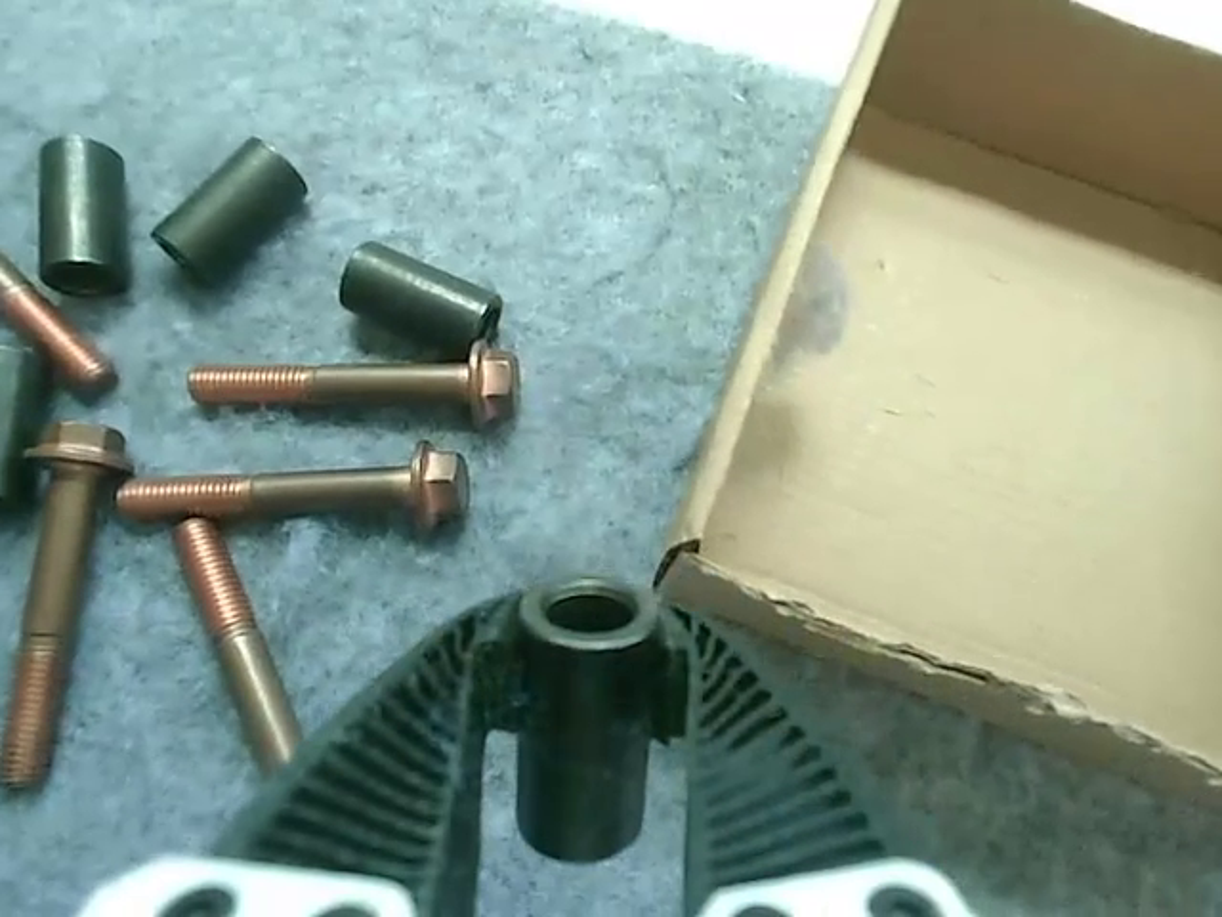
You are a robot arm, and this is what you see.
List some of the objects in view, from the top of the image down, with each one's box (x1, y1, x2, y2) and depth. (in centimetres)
- cardboard box: [659, 0, 1222, 797], 20.7 cm
- copper flange bolt: [0, 254, 118, 395], 19.5 cm
- copper flange bolt: [187, 342, 521, 428], 19.1 cm
- copper flange bolt: [0, 422, 132, 789], 17.9 cm
- copper flange bolt: [116, 441, 470, 531], 18.3 cm
- copper flange bolt: [174, 518, 302, 772], 17.1 cm

